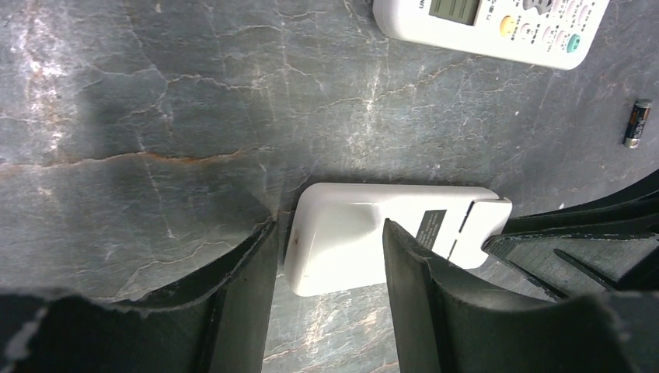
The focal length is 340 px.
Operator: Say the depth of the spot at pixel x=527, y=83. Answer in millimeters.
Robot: 195
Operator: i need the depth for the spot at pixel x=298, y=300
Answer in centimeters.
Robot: 17.9
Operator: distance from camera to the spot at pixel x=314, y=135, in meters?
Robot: 0.141
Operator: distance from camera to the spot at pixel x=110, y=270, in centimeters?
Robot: 12.3
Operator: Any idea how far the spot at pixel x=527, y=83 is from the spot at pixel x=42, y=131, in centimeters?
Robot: 22.6
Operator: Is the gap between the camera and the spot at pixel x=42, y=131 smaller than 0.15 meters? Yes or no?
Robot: yes
